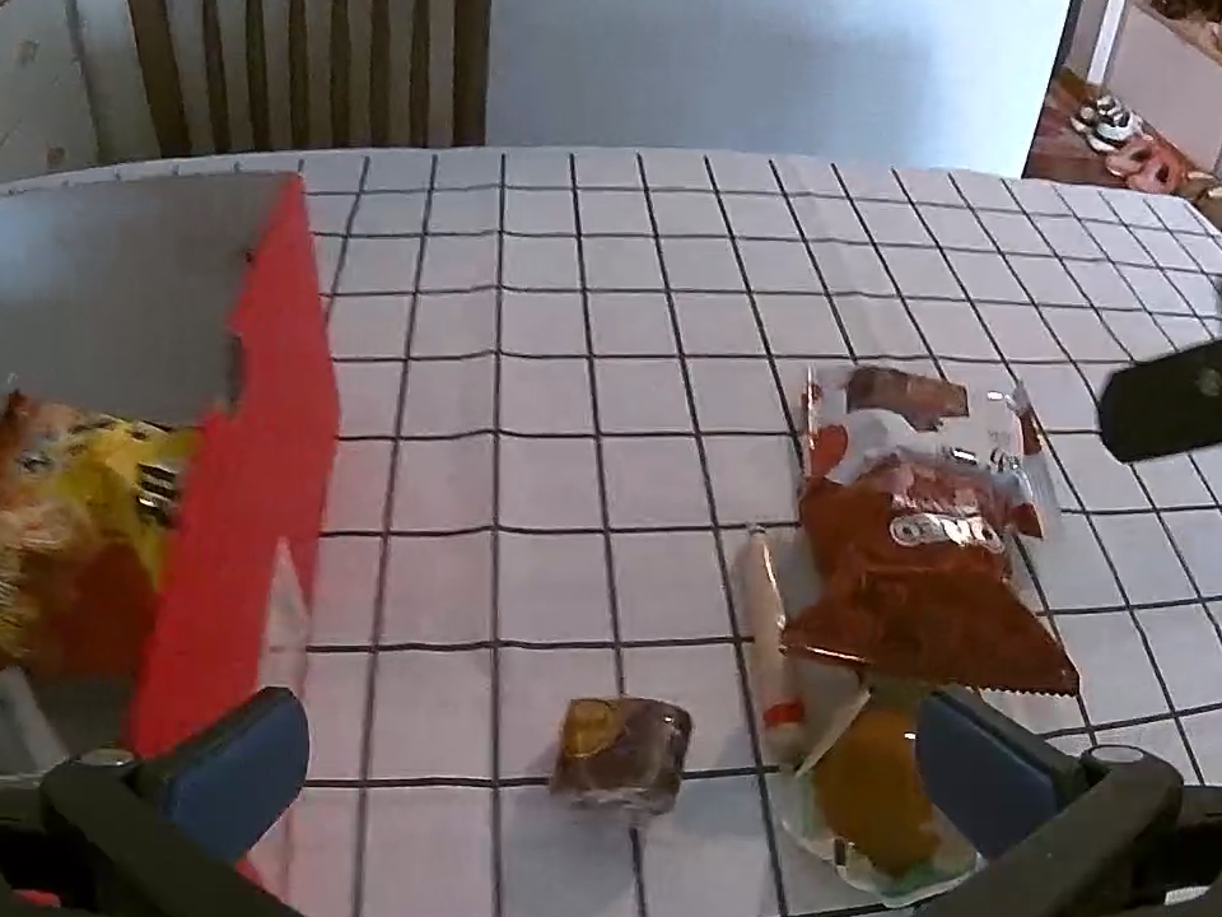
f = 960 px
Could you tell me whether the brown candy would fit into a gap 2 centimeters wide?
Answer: no
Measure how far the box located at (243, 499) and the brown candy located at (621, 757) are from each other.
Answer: 11.4 centimeters
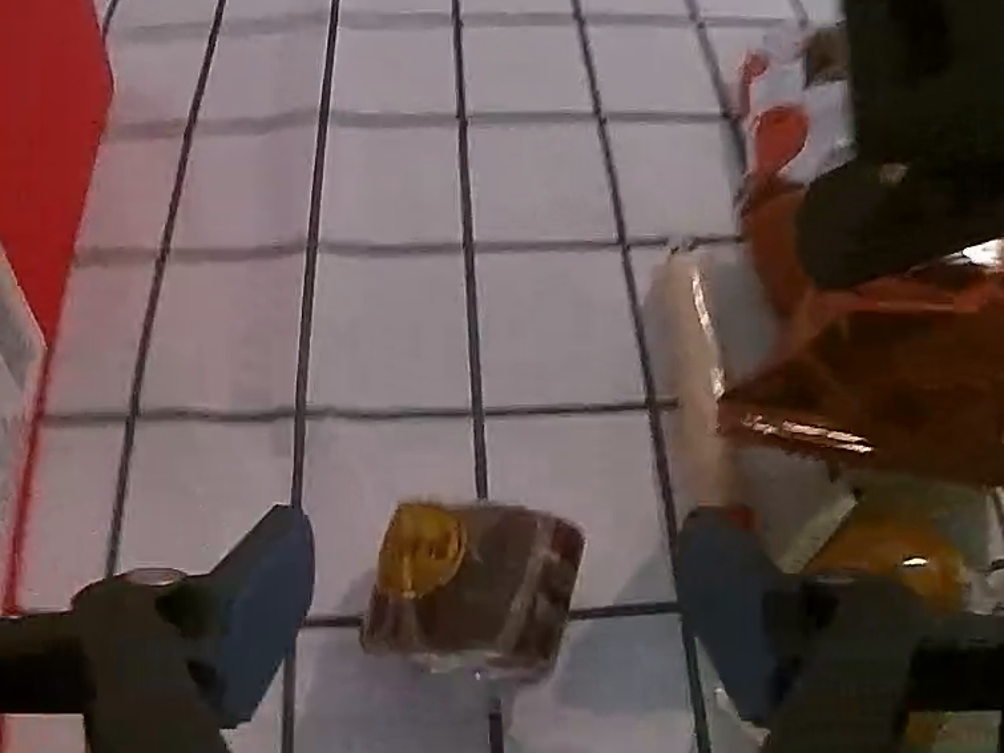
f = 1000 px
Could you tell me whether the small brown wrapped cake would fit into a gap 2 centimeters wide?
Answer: no
